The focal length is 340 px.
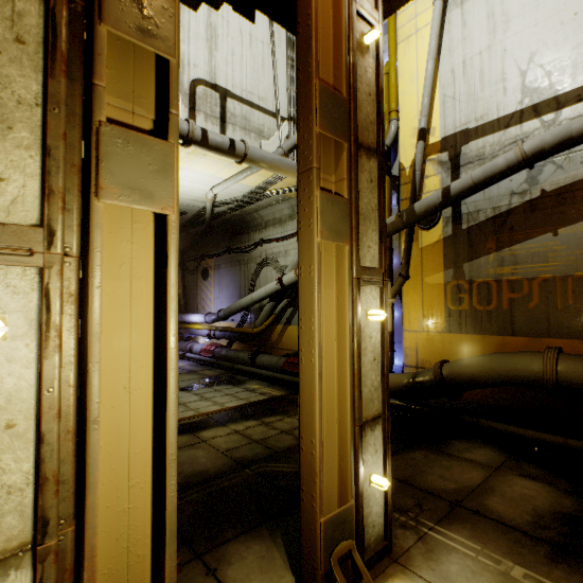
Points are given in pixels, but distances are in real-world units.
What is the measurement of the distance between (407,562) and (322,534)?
1.30 meters

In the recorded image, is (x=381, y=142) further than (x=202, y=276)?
No

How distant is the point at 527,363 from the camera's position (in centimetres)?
663

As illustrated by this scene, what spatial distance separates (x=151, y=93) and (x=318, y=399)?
8.84 feet

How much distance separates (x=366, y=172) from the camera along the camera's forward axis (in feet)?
12.3

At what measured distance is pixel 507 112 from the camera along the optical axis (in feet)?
26.6

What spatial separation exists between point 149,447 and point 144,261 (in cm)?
123

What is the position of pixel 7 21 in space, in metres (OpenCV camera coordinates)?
(-1.46, -1.40, 1.85)

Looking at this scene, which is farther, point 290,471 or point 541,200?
point 541,200

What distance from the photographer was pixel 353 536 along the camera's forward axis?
323 centimetres

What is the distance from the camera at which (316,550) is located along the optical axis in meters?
2.98

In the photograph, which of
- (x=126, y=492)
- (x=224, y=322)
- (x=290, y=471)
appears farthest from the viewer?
(x=224, y=322)

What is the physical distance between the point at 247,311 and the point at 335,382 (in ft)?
44.8

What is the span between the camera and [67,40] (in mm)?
1969

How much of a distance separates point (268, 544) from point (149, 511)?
7.47 feet

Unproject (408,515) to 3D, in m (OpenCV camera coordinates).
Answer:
(1.53, 2.90, 4.29)

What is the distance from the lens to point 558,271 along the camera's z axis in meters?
7.24

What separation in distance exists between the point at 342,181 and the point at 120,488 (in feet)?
10.2

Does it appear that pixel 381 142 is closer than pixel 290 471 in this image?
Yes

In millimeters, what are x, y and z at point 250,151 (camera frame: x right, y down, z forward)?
(-1041, -3693, 9014)

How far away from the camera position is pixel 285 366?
1252 centimetres

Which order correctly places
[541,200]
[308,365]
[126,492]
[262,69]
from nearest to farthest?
1. [126,492]
2. [308,365]
3. [541,200]
4. [262,69]

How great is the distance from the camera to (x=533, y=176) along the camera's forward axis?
765 cm
